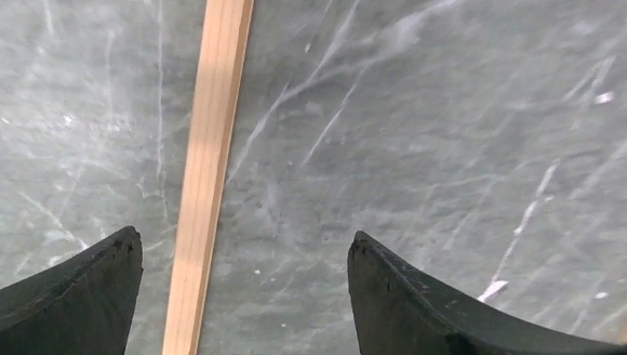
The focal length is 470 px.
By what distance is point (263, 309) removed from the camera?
276 millimetres

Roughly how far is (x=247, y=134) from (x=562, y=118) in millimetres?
170

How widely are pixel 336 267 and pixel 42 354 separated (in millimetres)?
208

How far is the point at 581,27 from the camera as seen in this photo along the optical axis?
0.24m

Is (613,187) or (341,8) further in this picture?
(613,187)

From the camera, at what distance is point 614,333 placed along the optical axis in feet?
1.15

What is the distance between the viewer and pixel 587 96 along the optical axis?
0.26 meters

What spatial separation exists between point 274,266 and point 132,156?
0.10 metres

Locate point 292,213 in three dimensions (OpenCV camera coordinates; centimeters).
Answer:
(-1.2, 2.0, 25.2)

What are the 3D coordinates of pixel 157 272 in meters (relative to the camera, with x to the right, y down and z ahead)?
(-0.086, 0.052, 0.249)

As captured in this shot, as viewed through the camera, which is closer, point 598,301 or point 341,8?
point 341,8

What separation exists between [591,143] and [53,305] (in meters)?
0.28

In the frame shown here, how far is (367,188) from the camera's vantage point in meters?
0.26

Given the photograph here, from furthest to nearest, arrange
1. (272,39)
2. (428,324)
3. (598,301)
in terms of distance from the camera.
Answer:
(598,301) → (272,39) → (428,324)

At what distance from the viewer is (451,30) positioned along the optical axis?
0.23m

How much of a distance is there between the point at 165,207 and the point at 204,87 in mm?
67

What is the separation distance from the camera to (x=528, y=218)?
28.8 cm

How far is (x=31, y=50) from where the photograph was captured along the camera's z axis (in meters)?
0.19

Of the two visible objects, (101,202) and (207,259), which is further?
(207,259)

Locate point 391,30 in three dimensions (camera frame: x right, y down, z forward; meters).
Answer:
(0.036, -0.068, 0.223)

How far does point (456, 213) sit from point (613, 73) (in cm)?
10.7

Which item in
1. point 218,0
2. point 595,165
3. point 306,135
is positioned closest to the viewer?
point 218,0

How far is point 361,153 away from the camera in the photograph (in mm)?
246
